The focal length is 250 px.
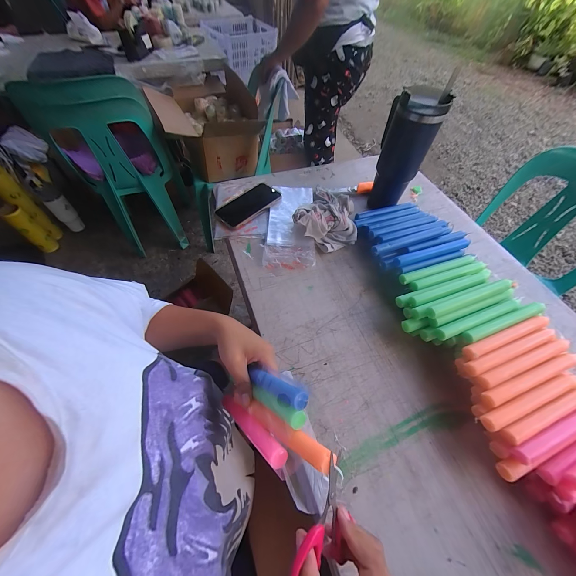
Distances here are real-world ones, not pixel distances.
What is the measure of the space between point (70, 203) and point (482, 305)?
186.5 centimetres

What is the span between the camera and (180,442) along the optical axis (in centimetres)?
25.2

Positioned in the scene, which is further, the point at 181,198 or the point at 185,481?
the point at 181,198

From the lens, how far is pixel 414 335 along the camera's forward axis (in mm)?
429

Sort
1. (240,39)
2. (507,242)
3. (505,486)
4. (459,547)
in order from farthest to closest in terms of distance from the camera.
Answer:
(240,39) > (507,242) > (505,486) > (459,547)

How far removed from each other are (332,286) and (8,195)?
1.650 m

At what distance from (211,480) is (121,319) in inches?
8.33

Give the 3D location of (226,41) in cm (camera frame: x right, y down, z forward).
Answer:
(-35.2, -142.1, 141.9)

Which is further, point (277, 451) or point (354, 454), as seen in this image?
point (354, 454)

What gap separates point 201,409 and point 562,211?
1.270 m

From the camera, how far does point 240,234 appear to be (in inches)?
21.39

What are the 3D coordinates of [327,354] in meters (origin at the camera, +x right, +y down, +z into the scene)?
(0.066, 0.111, 0.409)

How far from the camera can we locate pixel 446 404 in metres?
0.373

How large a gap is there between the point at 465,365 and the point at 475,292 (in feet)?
0.409

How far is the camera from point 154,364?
0.881ft

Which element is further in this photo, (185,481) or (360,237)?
(360,237)

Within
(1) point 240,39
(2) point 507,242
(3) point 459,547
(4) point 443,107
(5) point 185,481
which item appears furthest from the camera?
(1) point 240,39

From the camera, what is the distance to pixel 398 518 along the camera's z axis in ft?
0.985

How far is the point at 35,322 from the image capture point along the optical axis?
0.620 ft

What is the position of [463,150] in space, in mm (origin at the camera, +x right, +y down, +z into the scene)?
(1549, -1214, 2177)

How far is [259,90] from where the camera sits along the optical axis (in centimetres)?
109.5

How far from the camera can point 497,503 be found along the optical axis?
1.023 feet

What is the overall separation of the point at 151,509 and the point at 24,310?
18.8 centimetres
